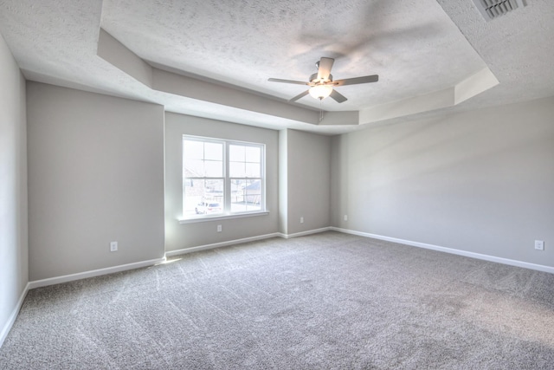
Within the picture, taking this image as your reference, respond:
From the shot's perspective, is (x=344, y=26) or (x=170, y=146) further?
(x=170, y=146)

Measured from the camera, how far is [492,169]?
13.3 feet

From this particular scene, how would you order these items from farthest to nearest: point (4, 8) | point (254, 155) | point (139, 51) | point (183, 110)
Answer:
point (254, 155)
point (183, 110)
point (139, 51)
point (4, 8)

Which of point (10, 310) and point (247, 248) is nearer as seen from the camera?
point (10, 310)

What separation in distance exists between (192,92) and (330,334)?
339 centimetres

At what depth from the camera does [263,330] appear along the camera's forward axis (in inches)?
86.4

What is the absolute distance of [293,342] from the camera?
6.69 feet

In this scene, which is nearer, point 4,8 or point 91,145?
point 4,8

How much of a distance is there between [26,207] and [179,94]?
7.32 feet

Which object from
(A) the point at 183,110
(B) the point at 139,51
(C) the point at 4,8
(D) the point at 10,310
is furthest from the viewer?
(A) the point at 183,110

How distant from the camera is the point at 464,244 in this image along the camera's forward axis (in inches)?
171

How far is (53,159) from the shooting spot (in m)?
3.13

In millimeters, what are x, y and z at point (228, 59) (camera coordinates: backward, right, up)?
(-3029, -585, 1502)

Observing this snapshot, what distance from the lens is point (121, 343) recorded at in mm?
2027

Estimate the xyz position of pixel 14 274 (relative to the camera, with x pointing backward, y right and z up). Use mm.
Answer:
(-2465, -2558, -868)

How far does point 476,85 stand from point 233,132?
3946 millimetres

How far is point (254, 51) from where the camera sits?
112 inches

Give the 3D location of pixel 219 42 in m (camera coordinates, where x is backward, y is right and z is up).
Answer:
(-2.63, -0.60, 1.48)

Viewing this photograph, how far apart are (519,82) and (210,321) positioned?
4.42 metres

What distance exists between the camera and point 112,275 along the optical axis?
344 cm

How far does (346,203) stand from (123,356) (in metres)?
5.22

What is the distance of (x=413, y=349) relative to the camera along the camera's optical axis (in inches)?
77.0

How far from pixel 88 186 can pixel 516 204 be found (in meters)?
6.16
